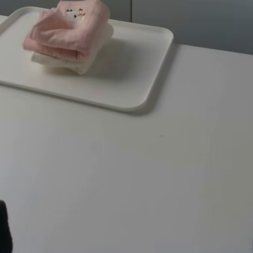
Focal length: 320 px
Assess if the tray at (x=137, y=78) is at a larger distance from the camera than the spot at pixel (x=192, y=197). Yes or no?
Yes

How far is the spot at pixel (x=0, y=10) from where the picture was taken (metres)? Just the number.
0.879

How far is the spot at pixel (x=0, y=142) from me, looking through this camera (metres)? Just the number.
0.475

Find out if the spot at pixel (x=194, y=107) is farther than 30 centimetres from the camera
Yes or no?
Yes

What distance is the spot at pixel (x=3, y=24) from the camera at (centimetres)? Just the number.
67.5

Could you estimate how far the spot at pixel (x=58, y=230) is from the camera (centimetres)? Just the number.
38.6

